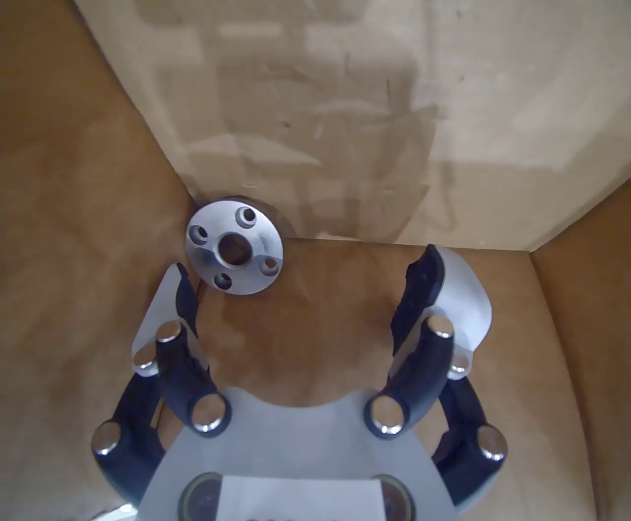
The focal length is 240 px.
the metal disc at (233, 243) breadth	5.9 centimeters
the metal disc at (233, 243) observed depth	14.7 centimeters
